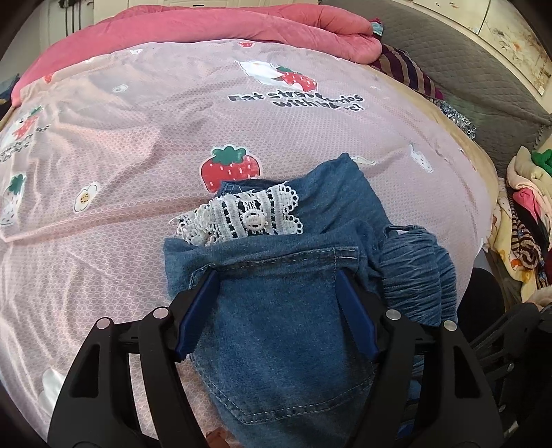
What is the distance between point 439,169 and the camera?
0.952 ft

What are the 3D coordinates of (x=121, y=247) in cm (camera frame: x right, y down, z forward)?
(-11.3, 2.0, 12.6)

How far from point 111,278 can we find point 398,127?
470 millimetres

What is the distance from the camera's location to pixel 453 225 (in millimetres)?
220

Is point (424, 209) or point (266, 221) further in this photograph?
point (424, 209)

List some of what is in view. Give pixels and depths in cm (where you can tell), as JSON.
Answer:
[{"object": "pink quilt", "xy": [206, 24]}, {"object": "gathered elastic waistband", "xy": [414, 275]}, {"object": "pink strawberry-print sheet", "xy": [137, 137], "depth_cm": 17.5}, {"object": "grey headboard", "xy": [483, 69]}]

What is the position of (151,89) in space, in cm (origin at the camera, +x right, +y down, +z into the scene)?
(-19.7, -20.8, 24.8)

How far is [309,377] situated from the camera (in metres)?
0.08

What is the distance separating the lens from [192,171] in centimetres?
18.3

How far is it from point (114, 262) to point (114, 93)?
0.31m

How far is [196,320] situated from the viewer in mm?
75

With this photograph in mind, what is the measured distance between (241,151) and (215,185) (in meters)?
0.05

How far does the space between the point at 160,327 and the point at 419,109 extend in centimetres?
73.6

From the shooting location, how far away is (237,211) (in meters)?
0.12

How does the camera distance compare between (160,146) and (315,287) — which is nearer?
(315,287)

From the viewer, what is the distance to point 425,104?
64.1 cm

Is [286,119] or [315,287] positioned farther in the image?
[286,119]

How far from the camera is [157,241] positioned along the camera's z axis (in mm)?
137
